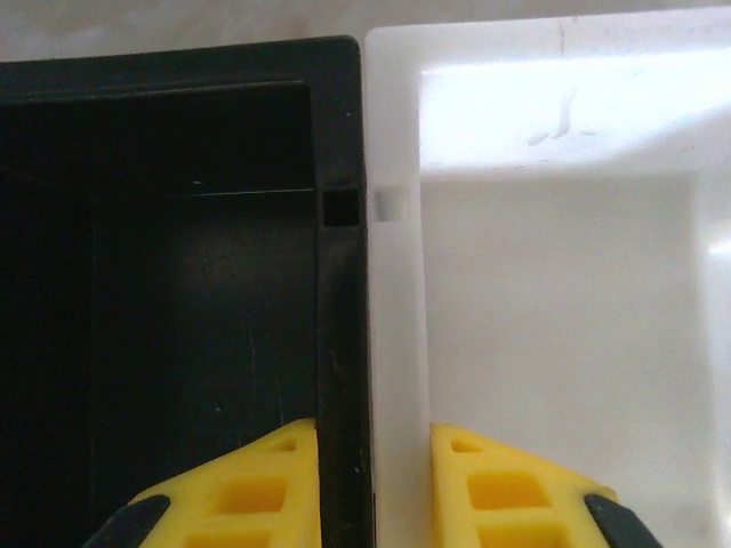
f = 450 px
- Looking at this photo, what's the depth of point 125,74? I need it in inches. Digits only.
= 3.9
- From where this photo was taken, how far away is point 460,255? I need it in inches. Digits only.
= 6.4
- What's the camera depth reading for point 385,266? I need it in inches. Digits only.
= 3.4
- Depth ordering question: point 330,137 in front of point 272,484 relative to the camera? Reply YES or NO.
= NO
- What's the straight distance from point 211,249 over to point 125,74? I need it in inches. Digits only.
= 2.9
